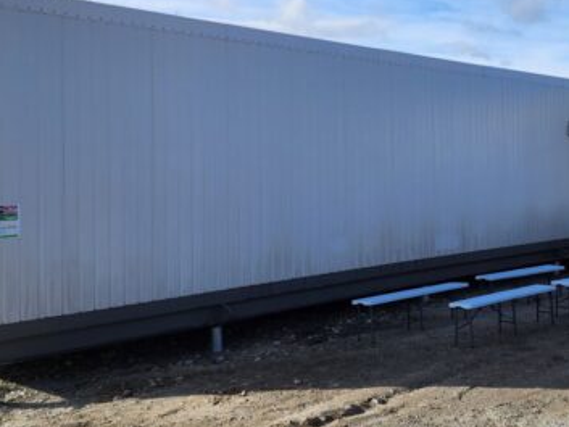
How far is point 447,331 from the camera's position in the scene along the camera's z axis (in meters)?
9.11

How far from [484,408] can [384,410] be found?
0.73 meters

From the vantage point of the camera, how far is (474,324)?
30.9 ft

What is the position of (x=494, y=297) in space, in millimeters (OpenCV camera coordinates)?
(2095, 845, 8405)

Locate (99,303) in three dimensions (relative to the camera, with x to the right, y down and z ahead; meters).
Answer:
(-1.54, 0.75, 7.63)

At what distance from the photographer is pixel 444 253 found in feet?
35.6

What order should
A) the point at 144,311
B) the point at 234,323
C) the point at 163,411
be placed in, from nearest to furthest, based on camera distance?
1. the point at 163,411
2. the point at 144,311
3. the point at 234,323

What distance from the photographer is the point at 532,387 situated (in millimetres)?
6650

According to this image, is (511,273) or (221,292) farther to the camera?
(511,273)

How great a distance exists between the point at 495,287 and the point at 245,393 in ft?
19.3

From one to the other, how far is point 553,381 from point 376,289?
135 inches

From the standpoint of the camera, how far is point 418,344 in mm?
8538

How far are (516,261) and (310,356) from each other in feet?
16.2

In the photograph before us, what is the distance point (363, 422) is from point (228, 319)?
2767 millimetres

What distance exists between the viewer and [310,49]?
29.9ft

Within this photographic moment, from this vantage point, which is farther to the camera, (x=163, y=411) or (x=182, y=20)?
(x=182, y=20)

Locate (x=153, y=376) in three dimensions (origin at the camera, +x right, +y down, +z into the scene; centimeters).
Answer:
(-111, 141, 785)

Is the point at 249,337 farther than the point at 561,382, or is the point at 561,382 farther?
the point at 249,337

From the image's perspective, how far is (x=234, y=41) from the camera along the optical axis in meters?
8.45

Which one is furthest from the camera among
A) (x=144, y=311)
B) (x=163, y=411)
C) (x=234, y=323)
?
(x=234, y=323)

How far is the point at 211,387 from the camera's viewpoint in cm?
734

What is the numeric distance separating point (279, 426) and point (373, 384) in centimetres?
126

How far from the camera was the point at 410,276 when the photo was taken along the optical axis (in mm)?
10383
